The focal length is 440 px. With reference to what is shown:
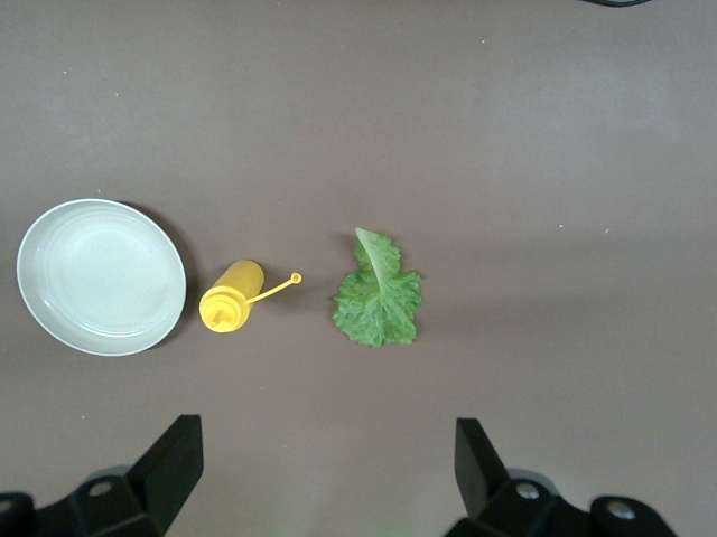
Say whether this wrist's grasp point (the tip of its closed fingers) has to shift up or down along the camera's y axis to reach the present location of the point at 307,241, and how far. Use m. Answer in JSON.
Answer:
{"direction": "up", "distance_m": 0.097}

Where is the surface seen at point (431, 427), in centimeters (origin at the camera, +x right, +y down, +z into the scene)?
(10.2, 22.8, 62.5)

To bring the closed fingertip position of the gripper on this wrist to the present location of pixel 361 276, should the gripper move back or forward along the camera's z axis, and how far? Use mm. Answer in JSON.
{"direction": "forward", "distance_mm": 393}

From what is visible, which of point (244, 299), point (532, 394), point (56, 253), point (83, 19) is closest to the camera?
point (244, 299)

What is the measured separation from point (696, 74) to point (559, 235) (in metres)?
0.251

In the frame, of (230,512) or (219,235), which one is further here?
(230,512)

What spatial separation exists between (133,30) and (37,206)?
0.785 ft

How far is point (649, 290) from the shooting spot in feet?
1.948

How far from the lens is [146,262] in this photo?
537 mm

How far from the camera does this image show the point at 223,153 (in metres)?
0.520

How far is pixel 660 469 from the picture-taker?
26.17 inches

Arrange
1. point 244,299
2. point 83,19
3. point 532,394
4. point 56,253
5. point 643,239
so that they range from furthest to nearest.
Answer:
point 532,394 → point 643,239 → point 56,253 → point 83,19 → point 244,299

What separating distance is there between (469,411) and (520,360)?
10.2 cm

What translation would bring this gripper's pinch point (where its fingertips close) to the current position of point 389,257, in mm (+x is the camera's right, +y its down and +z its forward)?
(46, -75, 377)

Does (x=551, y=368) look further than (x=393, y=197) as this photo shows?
Yes

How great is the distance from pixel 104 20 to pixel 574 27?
1.771 ft

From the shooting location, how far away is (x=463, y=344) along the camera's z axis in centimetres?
59.7

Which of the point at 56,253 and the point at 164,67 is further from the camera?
the point at 56,253

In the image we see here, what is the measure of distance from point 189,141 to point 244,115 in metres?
0.073

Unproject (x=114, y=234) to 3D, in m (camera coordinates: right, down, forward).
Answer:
(-0.302, -0.044, 0.528)

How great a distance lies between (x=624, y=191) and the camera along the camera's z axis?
55.9 cm

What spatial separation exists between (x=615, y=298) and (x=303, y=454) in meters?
0.492

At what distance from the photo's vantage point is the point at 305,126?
1.699ft

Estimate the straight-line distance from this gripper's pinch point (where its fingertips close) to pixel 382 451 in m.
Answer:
0.510

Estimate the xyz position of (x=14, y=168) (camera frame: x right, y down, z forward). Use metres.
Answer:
(-0.412, -0.121, 0.510)

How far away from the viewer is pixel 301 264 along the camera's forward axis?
55.7 centimetres

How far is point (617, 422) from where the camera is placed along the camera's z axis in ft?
2.102
